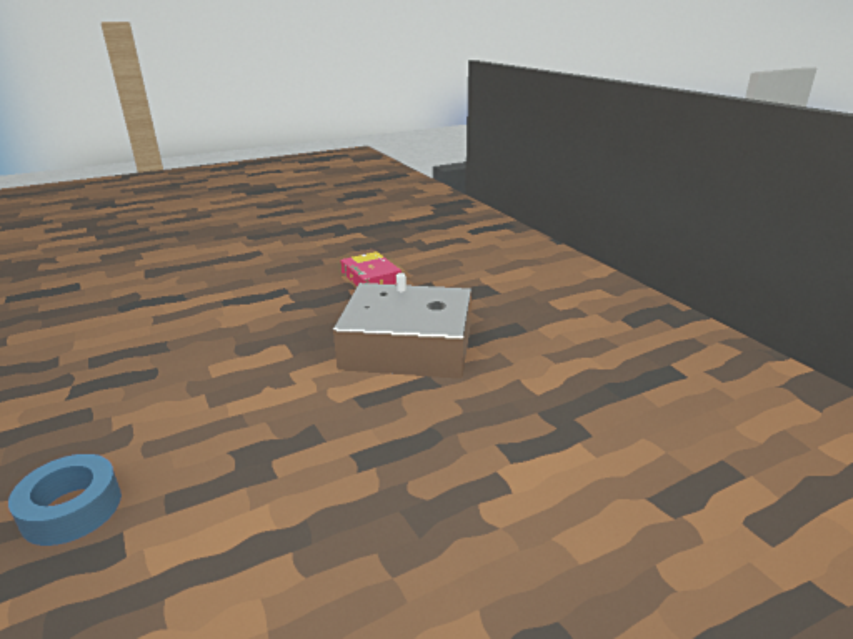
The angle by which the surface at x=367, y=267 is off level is 1 degree.
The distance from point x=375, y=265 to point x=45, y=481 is 35.4 cm.
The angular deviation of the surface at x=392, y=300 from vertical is 88 degrees.
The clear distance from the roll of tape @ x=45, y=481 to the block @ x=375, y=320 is 17.3 cm.
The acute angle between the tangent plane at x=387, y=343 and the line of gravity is 0 degrees.
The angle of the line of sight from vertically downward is 61 degrees.
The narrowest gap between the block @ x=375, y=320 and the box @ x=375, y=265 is 5.6 cm.
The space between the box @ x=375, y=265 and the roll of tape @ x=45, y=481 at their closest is 29.3 cm.
